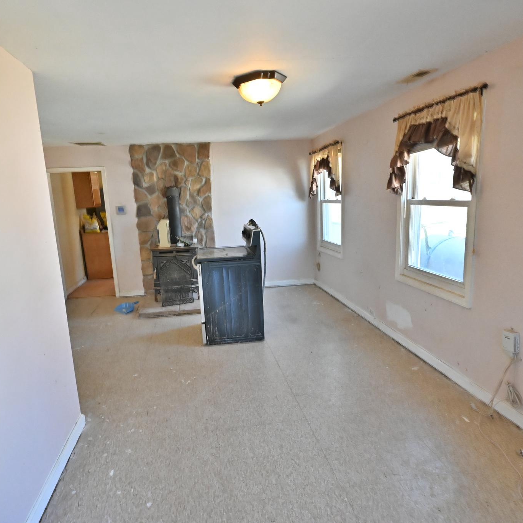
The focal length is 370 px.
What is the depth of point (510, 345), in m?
2.357
